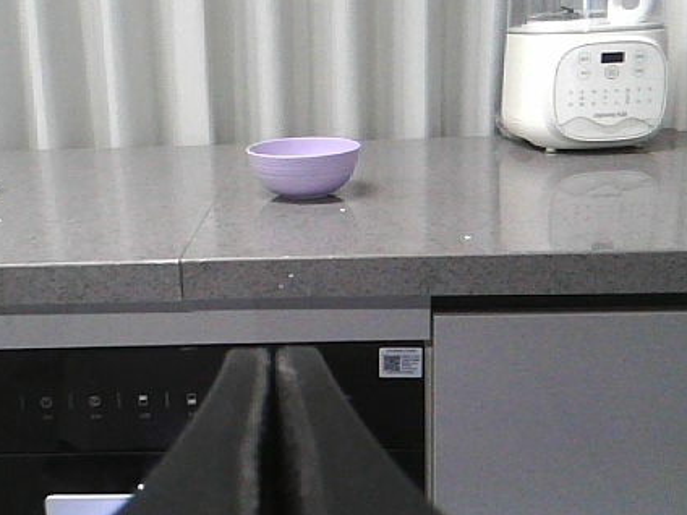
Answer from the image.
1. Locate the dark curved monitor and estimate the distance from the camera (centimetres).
I don't see the dark curved monitor anywhere in the frame.
2. Which of pixel (201, 347) or the bowl located at (302, 167) is the shorter distance from the camera? Reply in plain English.
Of pixel (201, 347) and the bowl located at (302, 167), the shallower in depth is pixel (201, 347).
3. How far back from the lens is pixel (213, 438)? Reply in plain English.
Pixel (213, 438) has a depth from the camera of 9 centimetres.
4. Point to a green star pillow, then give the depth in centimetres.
I don't see the green star pillow anywhere in the frame.
5. How far do you reckon pixel (571, 446) is from pixel (548, 136)? Reply in plain English.
The distance from pixel (571, 446) to pixel (548, 136) is 49 centimetres.
